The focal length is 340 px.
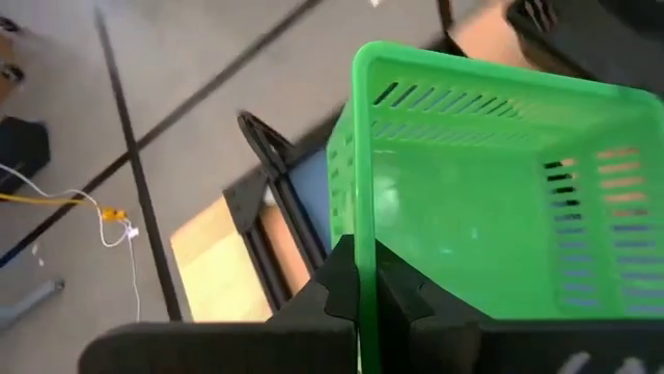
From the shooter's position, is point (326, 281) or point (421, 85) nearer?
point (326, 281)

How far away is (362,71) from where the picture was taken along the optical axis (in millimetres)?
104

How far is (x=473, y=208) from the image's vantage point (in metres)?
0.185

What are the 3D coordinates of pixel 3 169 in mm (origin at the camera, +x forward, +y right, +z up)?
(1956, -1947, 119)

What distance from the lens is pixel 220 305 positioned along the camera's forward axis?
0.386m

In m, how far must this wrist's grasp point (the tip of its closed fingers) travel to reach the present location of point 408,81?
0.063

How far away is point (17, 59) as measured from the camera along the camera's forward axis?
2438 mm

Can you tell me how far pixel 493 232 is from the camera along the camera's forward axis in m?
0.187

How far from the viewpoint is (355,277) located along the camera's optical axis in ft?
0.239

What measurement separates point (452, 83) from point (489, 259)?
104 millimetres

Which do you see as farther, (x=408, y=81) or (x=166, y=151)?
(x=166, y=151)

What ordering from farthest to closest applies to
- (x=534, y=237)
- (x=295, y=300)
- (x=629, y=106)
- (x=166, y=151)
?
(x=166, y=151) > (x=534, y=237) > (x=629, y=106) > (x=295, y=300)

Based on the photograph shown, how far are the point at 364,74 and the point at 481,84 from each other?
0.179ft

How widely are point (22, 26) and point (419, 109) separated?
140.31 inches

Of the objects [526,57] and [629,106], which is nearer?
[629,106]

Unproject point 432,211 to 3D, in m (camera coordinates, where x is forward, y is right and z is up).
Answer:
(0.179, 0.052, -0.011)

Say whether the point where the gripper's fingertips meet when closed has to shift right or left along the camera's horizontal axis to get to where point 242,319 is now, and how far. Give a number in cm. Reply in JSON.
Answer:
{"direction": "left", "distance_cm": 11.3}

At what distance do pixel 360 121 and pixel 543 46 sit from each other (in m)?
0.213

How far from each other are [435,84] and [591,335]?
10.9cm

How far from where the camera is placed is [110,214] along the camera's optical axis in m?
1.608

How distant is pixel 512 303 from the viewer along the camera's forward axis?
18.4 centimetres

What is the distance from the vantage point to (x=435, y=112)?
0.150m

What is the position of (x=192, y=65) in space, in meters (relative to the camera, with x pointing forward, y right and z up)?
(1.644, -0.700, 0.611)

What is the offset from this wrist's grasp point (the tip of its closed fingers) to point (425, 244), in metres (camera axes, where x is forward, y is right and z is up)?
(0.066, 0.038, -0.009)

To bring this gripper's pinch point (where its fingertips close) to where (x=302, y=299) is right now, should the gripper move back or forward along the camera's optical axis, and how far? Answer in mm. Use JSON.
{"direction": "back", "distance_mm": 45}

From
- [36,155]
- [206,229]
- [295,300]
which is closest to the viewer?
[295,300]

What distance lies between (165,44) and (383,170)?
79.84 inches
